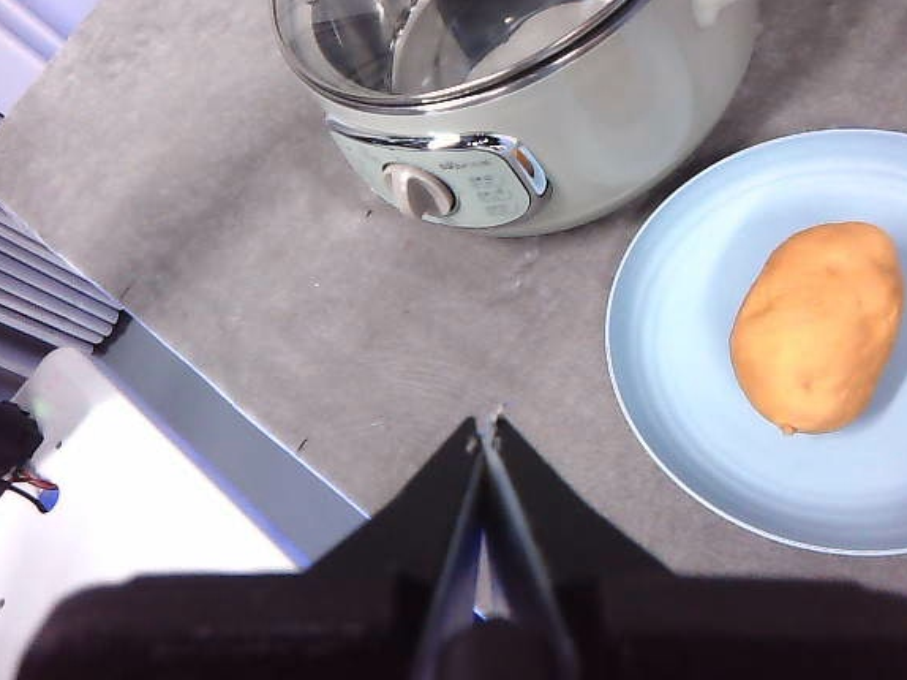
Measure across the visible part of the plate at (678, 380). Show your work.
Physical size: about 19.9 cm
Opposite edges: (791, 135), (791, 546)
Size in the image = 546 - 135 = 411 px
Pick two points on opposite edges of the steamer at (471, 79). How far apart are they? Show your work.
Physical size: about 22.4 cm
Opposite edges: (301, 79), (740, 79)
Size in the image = 740 - 301 = 439 px
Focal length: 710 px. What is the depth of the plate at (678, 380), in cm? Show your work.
Distance = focal length * physical size / size in the image = 710 * 19.9 / 411 = 34.4 cm
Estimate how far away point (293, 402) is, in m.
0.448
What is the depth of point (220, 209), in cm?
54.7
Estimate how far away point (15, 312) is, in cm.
147.2
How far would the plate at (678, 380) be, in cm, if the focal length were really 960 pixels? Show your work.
Distance = focal length * physical size / size in the image = 960 * 19.9 / 411 = 46.5 cm
